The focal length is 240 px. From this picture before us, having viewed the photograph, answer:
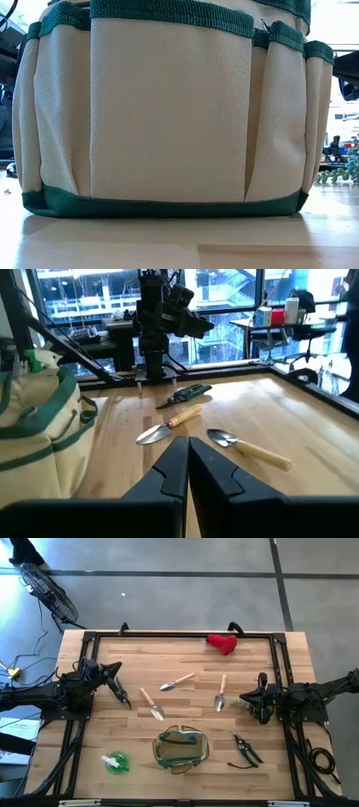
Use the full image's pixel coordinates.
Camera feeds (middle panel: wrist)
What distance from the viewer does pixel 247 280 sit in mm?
3449

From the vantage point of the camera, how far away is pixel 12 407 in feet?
0.986

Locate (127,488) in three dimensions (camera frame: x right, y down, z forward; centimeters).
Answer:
(-7.3, 11.8, 33.4)

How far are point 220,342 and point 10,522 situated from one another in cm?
372.8

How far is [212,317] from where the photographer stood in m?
3.527

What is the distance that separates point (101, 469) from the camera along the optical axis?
14.75 inches

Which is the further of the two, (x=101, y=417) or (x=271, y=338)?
(x=271, y=338)

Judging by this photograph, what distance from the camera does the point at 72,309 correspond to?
337.4cm

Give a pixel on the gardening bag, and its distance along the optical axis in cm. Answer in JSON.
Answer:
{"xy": [18, 435], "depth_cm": 22.5}

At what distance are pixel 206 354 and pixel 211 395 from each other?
10.120 ft

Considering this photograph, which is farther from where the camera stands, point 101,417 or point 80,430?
point 101,417

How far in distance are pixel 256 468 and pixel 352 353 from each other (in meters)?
2.091

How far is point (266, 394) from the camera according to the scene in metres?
0.622

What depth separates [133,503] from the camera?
35 mm

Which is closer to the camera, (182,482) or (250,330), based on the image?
(182,482)

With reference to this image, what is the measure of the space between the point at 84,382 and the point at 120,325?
450mm

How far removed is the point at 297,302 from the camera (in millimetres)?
2292

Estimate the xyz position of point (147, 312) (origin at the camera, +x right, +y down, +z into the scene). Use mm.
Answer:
(-83, -231, 608)
